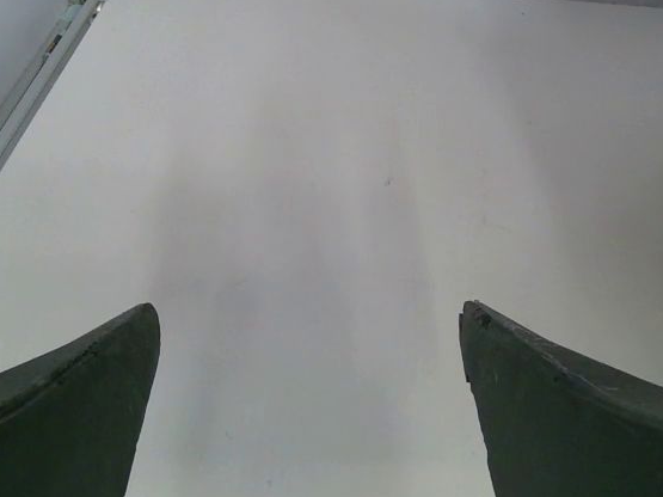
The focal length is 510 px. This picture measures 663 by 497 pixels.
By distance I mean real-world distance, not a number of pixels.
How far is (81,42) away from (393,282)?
31.1 cm

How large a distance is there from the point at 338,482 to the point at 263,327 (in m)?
0.081

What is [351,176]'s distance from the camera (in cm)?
32.5

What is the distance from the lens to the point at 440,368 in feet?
0.824

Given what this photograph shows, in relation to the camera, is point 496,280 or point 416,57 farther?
point 416,57

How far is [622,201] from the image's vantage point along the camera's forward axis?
0.327 meters

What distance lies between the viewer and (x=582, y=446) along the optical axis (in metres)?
0.084

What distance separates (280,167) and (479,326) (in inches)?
8.48

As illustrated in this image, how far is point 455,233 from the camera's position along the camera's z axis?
11.89 inches

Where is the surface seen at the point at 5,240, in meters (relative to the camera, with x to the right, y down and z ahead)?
(-0.182, -0.004, 0.278)

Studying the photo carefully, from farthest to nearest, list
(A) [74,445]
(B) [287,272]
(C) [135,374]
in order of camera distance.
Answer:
(B) [287,272]
(C) [135,374]
(A) [74,445]

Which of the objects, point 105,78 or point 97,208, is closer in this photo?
point 97,208

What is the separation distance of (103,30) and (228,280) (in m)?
0.264

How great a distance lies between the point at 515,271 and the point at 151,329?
8.43 inches

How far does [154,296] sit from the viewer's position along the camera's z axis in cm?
26.3

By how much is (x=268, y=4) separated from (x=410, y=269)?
0.287 m

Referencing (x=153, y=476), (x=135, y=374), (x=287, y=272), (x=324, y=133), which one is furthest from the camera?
(x=324, y=133)

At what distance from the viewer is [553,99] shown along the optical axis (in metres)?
0.385

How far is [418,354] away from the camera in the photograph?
0.835 ft

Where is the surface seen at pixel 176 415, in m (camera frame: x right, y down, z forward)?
(-0.070, 0.075, 0.228)

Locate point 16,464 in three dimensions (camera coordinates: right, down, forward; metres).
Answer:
(-0.047, 0.032, 0.075)

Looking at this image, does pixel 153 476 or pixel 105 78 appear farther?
pixel 105 78

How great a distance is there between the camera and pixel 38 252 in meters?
0.274
